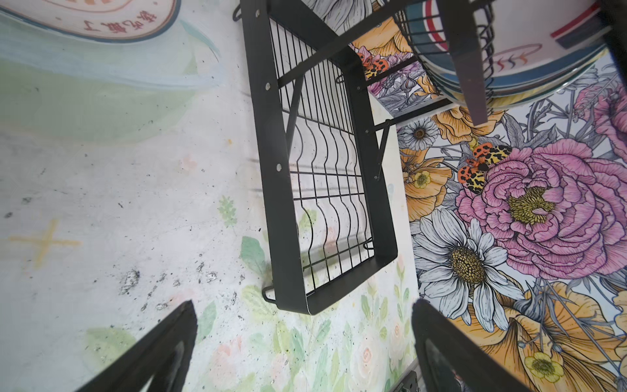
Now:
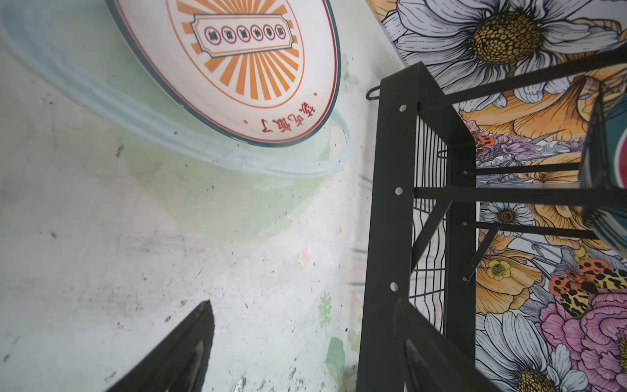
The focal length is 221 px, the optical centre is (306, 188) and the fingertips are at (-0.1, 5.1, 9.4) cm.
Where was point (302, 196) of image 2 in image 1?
[171, 107]
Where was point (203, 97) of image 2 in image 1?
out of view
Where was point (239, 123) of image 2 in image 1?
[49, 19]
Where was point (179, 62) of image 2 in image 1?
out of view
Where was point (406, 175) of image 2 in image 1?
[269, 70]
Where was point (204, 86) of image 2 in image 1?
out of view
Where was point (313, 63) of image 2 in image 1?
out of view
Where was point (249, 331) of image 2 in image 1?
[132, 228]
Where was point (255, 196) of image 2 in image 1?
[103, 102]
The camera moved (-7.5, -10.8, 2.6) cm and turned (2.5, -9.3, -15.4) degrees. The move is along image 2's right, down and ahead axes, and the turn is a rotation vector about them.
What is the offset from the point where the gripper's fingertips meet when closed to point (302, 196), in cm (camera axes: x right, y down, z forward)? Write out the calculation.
Match in image 1: (171, 107)
Lens distortion: small
Without the rotation = (171, 107) rotated by (-2.5, 9.3, 15.4) degrees = (240, 98)
Shift in y = 98 − 196 = -98 px
Pixels from centre = 98 − 188 = -90 px
Depth = (focal length × move down − pixels from centre × move ahead) / shift = (221 × (-10.8) − (-90) × 2.6) / (-98) = (-2386.8 − (-234)) / (-98) = -2152.8 / (-98) = 22.0 cm
Right of the camera = (x − centre x) × depth / focal length = (302 − 306) × 22.0 / 221 = -0.4 cm
Down from the camera = (y − centre y) × depth / focal length = (196 − 188) × 22.0 / 221 = 0.8 cm
Offset = (right, down, depth) − fingertips = (-0.4, 0.8, 22.0) − (-0.1, 5.1, 9.4) = (-0.3, -4.3, 12.6) cm
Between the fingers? no
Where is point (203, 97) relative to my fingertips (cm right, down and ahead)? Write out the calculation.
Match in image 1: out of view, so can't triangulate
Estimated depth ≈ 15.8 cm
Right of the camera ≈ -7.4 cm
Down from the camera ≈ -6.1 cm
Offset = (right, down, depth) − fingertips = (-7.4, -6.1, 15.8) − (-0.1, 5.1, 9.4) = (-7.3, -11.2, 6.4) cm
Between the fingers? no
